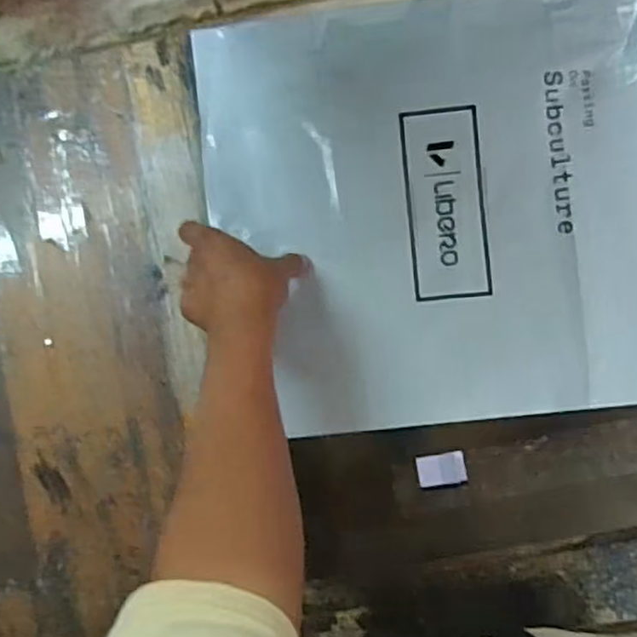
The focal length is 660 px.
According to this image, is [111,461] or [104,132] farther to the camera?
[104,132]

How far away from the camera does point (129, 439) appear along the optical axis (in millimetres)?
628

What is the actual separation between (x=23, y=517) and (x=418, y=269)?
45.2 cm

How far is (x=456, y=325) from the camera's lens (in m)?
0.62

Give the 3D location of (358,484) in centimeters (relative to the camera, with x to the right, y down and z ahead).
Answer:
(3.7, 15.6, 59.9)

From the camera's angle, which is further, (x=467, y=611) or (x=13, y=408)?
(x=13, y=408)

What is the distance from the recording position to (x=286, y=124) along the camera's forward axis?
0.66 metres

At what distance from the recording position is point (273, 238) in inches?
25.55

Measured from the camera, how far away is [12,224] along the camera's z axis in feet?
2.22

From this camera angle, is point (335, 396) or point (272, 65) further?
point (272, 65)

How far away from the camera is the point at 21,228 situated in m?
0.68

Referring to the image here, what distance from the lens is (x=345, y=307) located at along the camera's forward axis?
0.63m

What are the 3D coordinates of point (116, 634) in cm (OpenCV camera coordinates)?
(-11.3, 17.6, 35.0)

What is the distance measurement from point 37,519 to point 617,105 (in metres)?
0.67

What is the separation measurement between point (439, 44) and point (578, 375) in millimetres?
339

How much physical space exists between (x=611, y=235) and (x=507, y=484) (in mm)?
250

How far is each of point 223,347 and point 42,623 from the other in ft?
1.14

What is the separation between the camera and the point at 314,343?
62.0 centimetres

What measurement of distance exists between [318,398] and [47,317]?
0.28 meters

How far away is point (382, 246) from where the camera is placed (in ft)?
2.08

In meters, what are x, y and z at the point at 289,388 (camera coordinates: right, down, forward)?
(-0.026, 0.067, 0.607)
